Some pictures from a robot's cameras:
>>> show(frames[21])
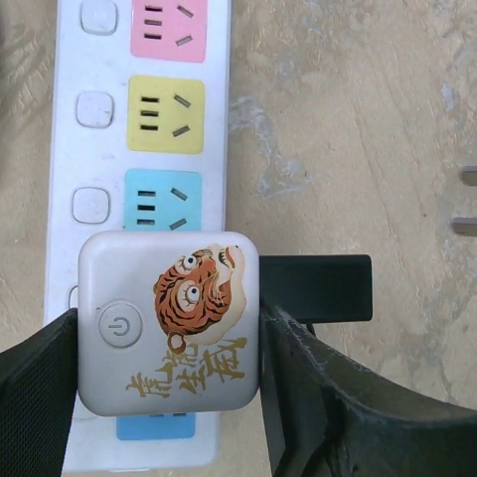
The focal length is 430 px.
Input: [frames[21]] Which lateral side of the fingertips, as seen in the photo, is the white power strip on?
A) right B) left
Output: B
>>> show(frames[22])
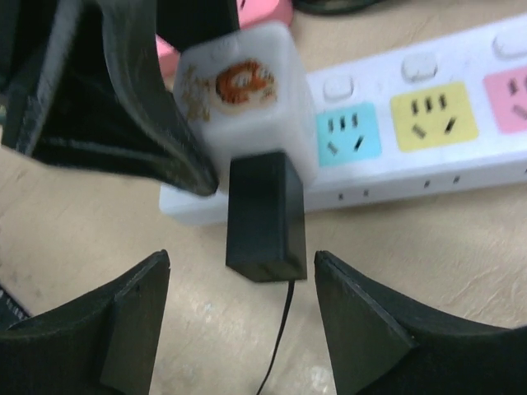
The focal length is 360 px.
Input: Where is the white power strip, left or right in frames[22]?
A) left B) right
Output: B
